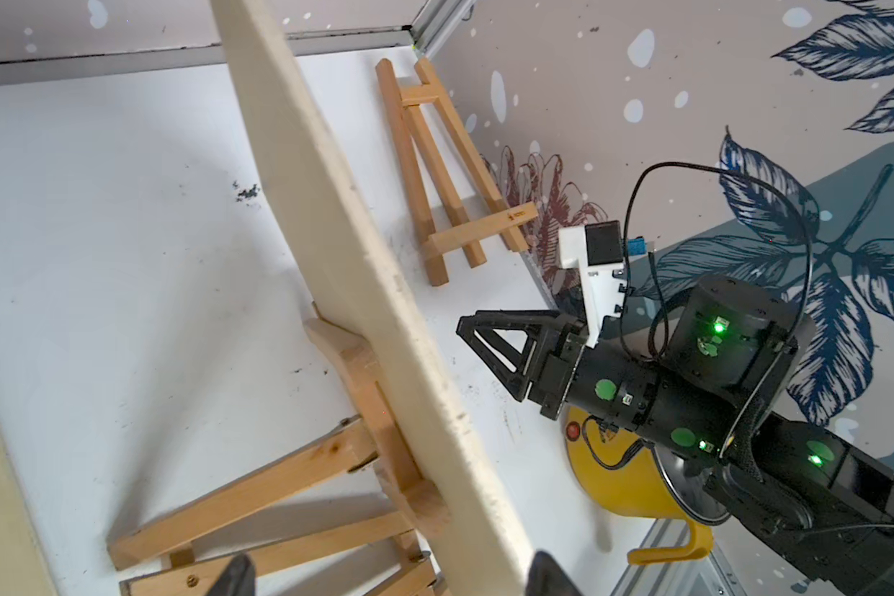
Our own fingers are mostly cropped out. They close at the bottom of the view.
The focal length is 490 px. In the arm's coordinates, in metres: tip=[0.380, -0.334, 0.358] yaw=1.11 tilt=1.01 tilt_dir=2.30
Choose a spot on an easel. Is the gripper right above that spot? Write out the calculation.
Easel: at (293, 472)
Spot straight below the gripper: (165, 551)
Gap right in the image ≈ 0.043 m
Gap up in the image ≈ 0.038 m
Image right, in the arm's axes = (cos(yaw), sin(yaw)) = (cos(1.11), sin(1.11)) = (0.445, 0.896)
Image up, in the arm's axes = (-sin(yaw), cos(yaw)) = (-0.896, 0.445)
Move = gap right × image right + gap up × image up = 0.043 × (0.445, 0.896) + 0.038 × (-0.896, 0.445) = (-0.015, 0.055) m
New position = tip + move = (0.380, -0.334) + (-0.015, 0.055) = (0.365, -0.279) m
Distance to move = √((-0.015)² + 0.055²) = 0.057 m
Lined up (within 0.02 m)? 0.057 ≥ 0.02, so no
